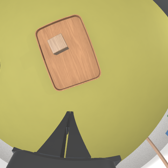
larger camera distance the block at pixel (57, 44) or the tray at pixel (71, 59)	the tray
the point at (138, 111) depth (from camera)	11.9 inches
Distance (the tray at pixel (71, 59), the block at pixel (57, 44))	2.4 inches
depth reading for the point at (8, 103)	9.7 inches
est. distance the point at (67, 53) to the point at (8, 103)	11.7 inches
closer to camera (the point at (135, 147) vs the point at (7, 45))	the point at (7, 45)
